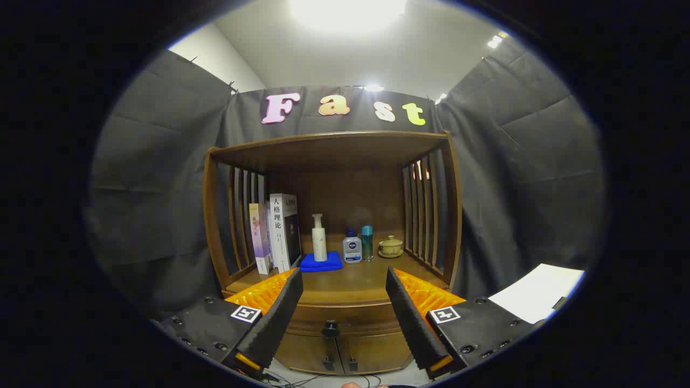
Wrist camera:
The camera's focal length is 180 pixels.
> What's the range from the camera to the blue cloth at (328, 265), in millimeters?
Close to 485 millimeters.
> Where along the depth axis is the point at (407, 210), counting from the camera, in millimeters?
It's roughly 619 millimeters from the lens.
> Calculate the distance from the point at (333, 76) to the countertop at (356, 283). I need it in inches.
Around 91.6 inches.
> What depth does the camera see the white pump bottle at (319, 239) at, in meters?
The depth is 0.533 meters.
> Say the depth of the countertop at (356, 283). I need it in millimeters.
Maybe 393 millimeters.
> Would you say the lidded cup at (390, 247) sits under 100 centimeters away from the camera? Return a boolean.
true
